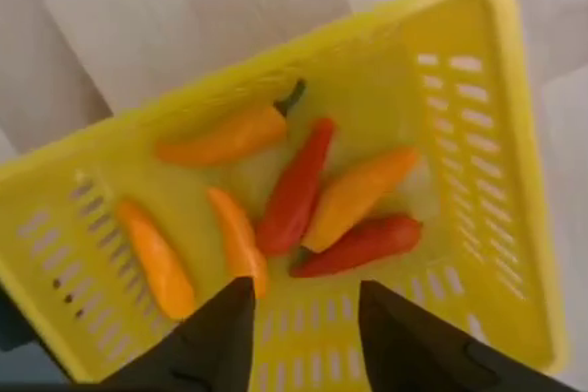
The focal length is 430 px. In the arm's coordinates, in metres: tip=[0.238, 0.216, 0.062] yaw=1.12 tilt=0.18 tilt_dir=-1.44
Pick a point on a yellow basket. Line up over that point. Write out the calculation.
Yellow basket: pixel (467, 138)
Going straight down, the gripper lands at: (322, 213)
Gap right in the image ≈ 0.039 m
Gap up in the image ≈ 0.033 m
Image right, in the arm's axes = (cos(yaw), sin(yaw)) = (cos(1.12), sin(1.12)) = (0.436, 0.900)
Image up, in the arm's axes = (-sin(yaw), cos(yaw)) = (-0.900, 0.436)
Move = gap right × image right + gap up × image up = 0.039 × (0.436, 0.900) + 0.033 × (-0.900, 0.436) = (-0.013, 0.049) m
Target = tip + move = (0.238, 0.216) + (-0.013, 0.049) = (0.225, 0.265) m
Distance to move = √((-0.013)² + 0.049²) = 0.051 m
Already lined up (within 0.02 m)? 0.051 ≥ 0.02, so no
